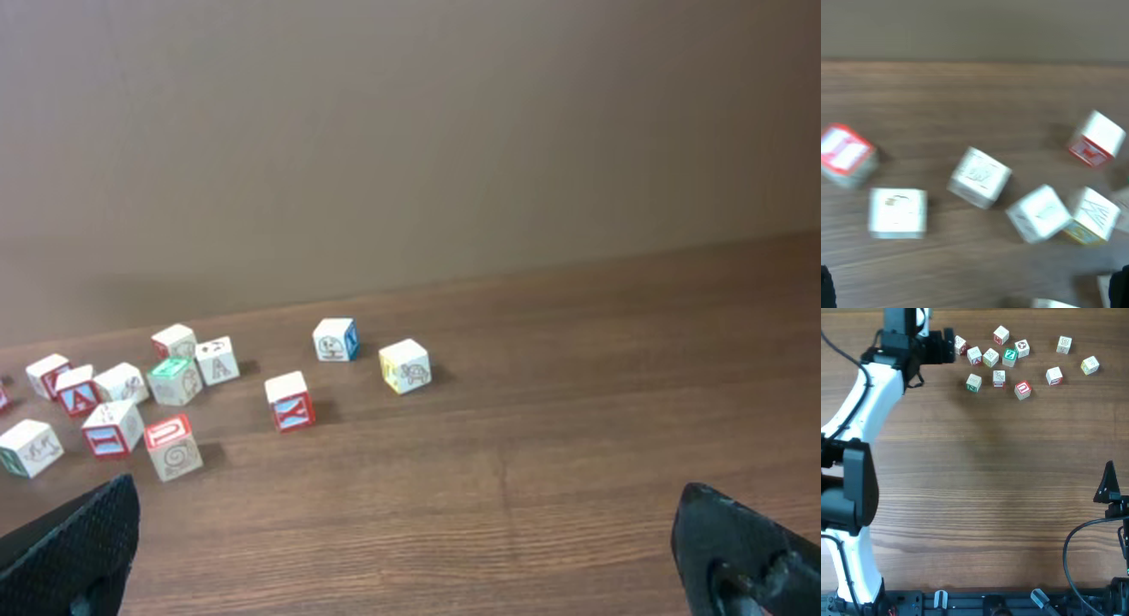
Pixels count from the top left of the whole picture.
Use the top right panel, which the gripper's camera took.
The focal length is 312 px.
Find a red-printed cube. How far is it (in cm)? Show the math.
Pixel: (841, 154)
Endpoints: (821, 134), (865, 178)
Size in the image = √((865 - 821)² + (178 - 134)²) = 62 px
Actual size ≈ 4.5 cm
Distance from the camera = focal length · actual size / size in the image = 312 · 4.5 / 62 = 22.6 cm
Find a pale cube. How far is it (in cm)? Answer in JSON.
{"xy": [898, 212], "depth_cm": 21.3}
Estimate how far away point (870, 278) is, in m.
0.22
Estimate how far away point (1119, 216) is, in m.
0.27
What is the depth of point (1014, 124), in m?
0.29
